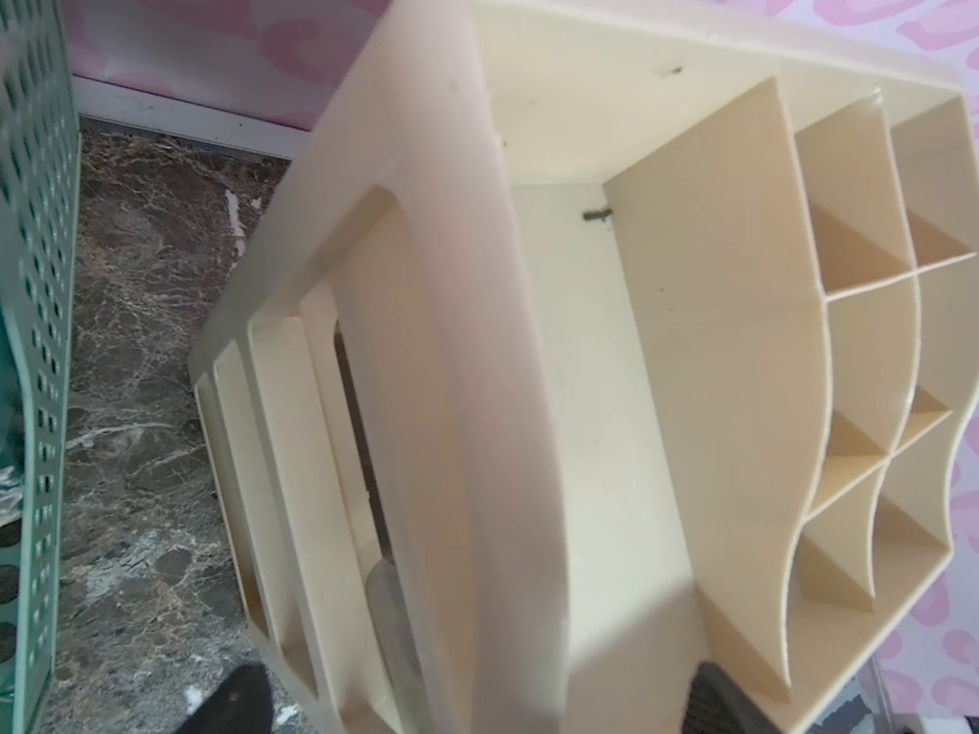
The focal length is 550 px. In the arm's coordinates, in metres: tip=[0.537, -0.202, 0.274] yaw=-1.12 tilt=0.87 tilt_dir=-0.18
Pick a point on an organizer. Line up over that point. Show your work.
Organizer: at (591, 351)
Going straight down, the gripper lands at: (477, 692)
Offset right in the image ≈ 0.051 m
Offset up in the image ≈ 0.067 m
Image right, in the arm's axes = (cos(yaw), sin(yaw)) = (cos(-1.12), sin(-1.12)) = (0.436, -0.900)
Image up, in the arm's axes = (-sin(yaw), cos(yaw)) = (0.900, 0.436)
Move = offset right × image right + offset up × image up = 0.051 × (0.436, -0.900) + 0.067 × (0.900, 0.436) = (0.083, -0.017) m
New position = tip + move = (0.537, -0.202) + (0.083, -0.017) = (0.620, -0.219) m
Length of the move = √(0.083² + (-0.017)²) = 0.085 m
Lined up before moving (within 0.02 m)? 0.085 ≥ 0.02, so no
